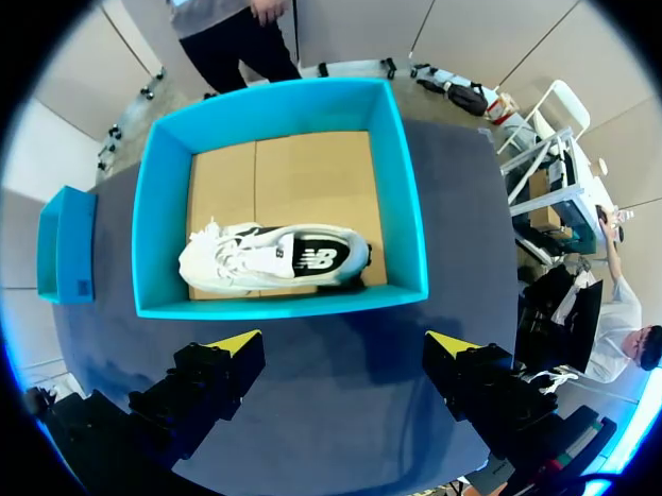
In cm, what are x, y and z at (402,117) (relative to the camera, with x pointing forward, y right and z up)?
(124.5, 45.7, 87.1)

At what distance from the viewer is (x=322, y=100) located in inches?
11.26

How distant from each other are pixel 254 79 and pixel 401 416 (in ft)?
5.891

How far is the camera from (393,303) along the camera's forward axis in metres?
0.218

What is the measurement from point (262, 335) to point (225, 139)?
35.6cm

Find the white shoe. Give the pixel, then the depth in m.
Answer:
[271, 259], 0.256 m

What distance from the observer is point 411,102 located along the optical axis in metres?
1.266

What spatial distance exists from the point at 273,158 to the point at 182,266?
0.785 ft

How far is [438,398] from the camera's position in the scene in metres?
0.339

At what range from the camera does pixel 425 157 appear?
38.6cm

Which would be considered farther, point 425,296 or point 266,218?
point 266,218

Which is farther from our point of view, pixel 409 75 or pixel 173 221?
pixel 409 75

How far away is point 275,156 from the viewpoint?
0.372 m

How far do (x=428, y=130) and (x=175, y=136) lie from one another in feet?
1.624

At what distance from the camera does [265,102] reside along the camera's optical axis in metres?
0.274

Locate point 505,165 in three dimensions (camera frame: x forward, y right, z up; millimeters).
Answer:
(1063, 1130, 559)

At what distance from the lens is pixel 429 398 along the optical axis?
338 mm

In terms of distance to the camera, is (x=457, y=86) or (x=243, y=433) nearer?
(x=243, y=433)
